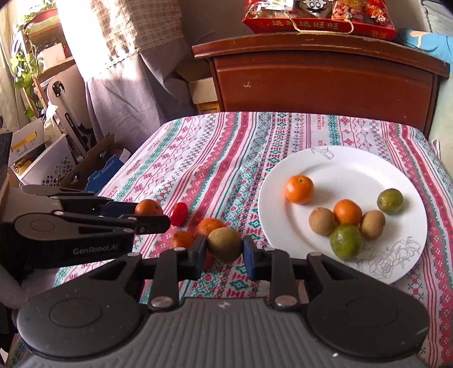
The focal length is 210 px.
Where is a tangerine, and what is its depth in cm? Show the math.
Pixel: (299, 188)
Edges: (284, 189), (314, 189)
Size in pixels = 314 - 284 = 30 px
Actual size: about 3.2 cm
Distance from the camera = focal length * actual size / size in pixels = 210 * 3.2 / 30 = 22.4 cm
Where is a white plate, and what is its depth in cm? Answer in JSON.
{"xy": [340, 171], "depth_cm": 24.3}
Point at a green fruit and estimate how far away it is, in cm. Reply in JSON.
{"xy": [346, 242], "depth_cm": 15.0}
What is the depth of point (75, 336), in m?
0.034
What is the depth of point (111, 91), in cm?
50.9
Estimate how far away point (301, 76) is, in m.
0.314
